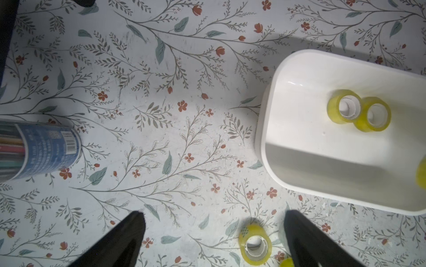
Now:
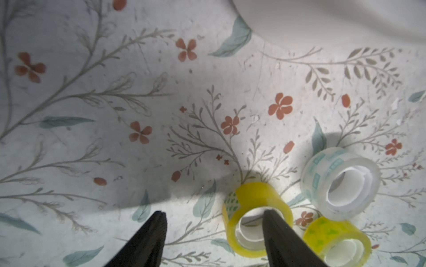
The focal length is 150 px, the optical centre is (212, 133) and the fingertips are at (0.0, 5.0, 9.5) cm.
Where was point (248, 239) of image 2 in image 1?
[249, 254]
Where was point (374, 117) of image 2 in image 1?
[314, 208]
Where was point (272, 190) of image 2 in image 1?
[264, 231]
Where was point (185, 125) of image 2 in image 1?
[232, 190]
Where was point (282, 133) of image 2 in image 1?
[271, 204]
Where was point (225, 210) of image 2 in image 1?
[241, 234]
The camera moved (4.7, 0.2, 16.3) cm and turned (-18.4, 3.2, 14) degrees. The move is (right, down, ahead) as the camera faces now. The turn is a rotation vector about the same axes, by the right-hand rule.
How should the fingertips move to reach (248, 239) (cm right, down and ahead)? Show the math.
Match in image 1: (249, 254)
Lens distortion: small, but non-square pixels can throw off triangulation
Depth by eye ~ 11.1 cm
Right of the camera ~ 2.6 cm
Down from the camera ~ 7.4 cm
From the fingertips = (right, down, depth) - fingertips = (2.6, 7.4, 11.1) - (0.0, 5.0, 9.5) = (2.6, 2.4, 1.6) cm
Would the fingertips close on that exact spot? no
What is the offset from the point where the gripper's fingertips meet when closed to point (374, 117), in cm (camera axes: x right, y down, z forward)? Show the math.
Match in image 1: (314, 208)
Lens distortion: small
Without the rotation = (314, 208) rotated by (18.4, -3.2, -14) degrees = (303, 131)
Shift in x = 303 - 374 = -71 px
Pixels from centre = 303 - 212 = 91 px
Depth = (focal length * move right - pixels from centre * move ahead) / shift = (150 * 4.7 - 91 * 16.3) / (-71) = (705 - 1483.3) / (-71) = -778.3 / (-71) = 11.0 cm
Right of the camera = (x - centre x) * depth / focal length = (374 - 212) * 11.0 / 150 = 11.9 cm
Down from the camera = (y - centre y) * depth / focal length = (117 - 133) * 11.0 / 150 = -1.2 cm
From the fingertips = (right, down, depth) - fingertips = (11.9, -1.2, 11.0) - (0.0, 5.0, 9.5) = (11.9, -6.2, 1.5) cm
Would the fingertips close on that exact spot? no
